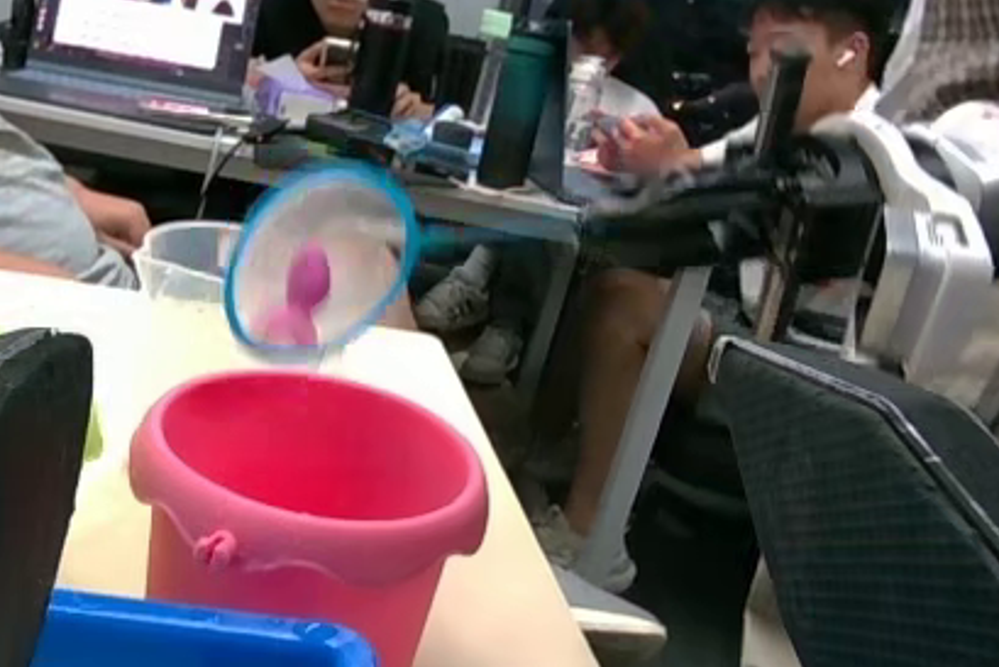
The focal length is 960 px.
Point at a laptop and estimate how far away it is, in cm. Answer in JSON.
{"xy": [145, 30], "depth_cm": 153.0}
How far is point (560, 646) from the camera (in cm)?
40.6
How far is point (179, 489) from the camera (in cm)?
28.3
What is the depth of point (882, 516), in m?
0.07
